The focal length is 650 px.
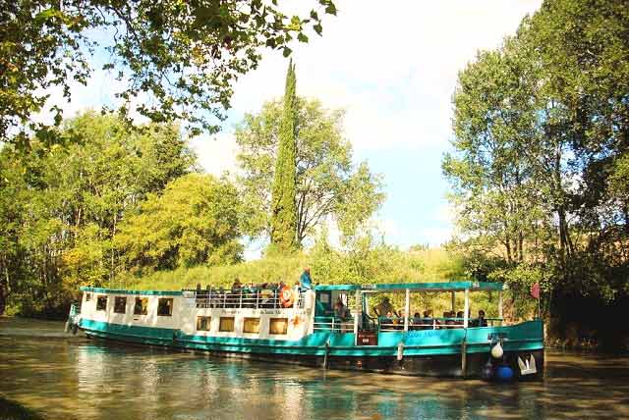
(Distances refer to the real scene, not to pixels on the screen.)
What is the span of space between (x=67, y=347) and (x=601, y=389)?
24289 millimetres

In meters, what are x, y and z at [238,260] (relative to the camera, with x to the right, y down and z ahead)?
(-7.23, 4.80, 61.69)

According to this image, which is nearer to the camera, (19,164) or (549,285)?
(19,164)

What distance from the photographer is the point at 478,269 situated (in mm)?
35469

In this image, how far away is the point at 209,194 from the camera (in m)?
60.0

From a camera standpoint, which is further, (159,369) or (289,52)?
(159,369)

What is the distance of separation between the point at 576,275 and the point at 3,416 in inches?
1103

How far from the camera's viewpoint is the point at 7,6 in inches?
516

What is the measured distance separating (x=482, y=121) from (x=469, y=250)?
7.33 m

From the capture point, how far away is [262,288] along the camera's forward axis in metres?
28.7

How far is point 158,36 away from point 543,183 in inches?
1071

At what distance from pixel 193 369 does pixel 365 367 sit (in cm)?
662

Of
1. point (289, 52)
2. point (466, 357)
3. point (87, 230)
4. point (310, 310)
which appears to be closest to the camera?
point (289, 52)

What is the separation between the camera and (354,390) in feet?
66.1

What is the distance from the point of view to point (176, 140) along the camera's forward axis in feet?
217

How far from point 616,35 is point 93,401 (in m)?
26.5

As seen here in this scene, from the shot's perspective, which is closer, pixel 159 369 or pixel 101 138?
pixel 159 369

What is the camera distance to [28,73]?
1468 centimetres

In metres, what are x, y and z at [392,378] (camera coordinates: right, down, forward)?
(2.77, 5.99, 23.08)

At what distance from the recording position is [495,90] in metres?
36.2

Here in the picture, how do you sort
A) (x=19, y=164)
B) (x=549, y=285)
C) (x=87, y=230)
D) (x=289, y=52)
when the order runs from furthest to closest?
(x=87, y=230)
(x=549, y=285)
(x=19, y=164)
(x=289, y=52)

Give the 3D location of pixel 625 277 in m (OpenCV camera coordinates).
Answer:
(14.85, 3.21, 31.02)

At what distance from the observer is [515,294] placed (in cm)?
3600
